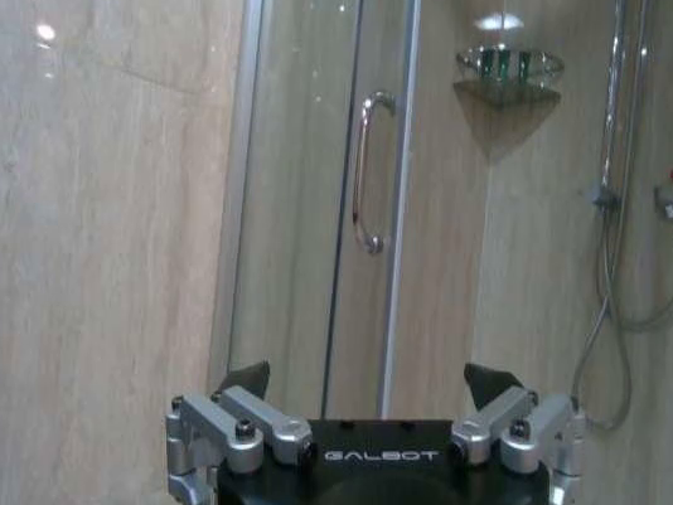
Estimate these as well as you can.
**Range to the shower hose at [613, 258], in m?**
0.994

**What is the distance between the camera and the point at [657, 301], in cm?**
91.9

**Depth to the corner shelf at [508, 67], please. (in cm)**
119.0

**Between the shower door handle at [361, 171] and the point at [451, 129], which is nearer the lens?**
shower door handle at [361, 171]

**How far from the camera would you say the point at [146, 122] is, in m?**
0.773

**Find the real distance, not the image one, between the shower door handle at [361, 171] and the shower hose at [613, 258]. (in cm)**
81.7

